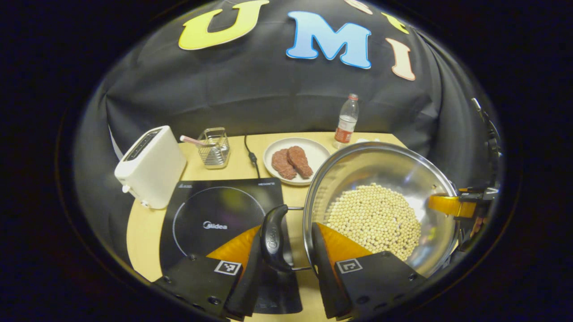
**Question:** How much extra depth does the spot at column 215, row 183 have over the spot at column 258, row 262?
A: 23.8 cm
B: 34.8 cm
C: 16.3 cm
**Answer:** A

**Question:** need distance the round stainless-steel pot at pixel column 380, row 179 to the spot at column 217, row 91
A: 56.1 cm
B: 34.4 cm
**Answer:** A

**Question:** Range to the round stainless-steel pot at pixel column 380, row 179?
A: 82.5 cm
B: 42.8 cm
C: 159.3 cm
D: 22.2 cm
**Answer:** D

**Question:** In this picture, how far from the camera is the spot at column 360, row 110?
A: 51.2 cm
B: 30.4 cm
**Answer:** A

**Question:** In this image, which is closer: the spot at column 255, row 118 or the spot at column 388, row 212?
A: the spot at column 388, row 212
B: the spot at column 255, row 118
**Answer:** A

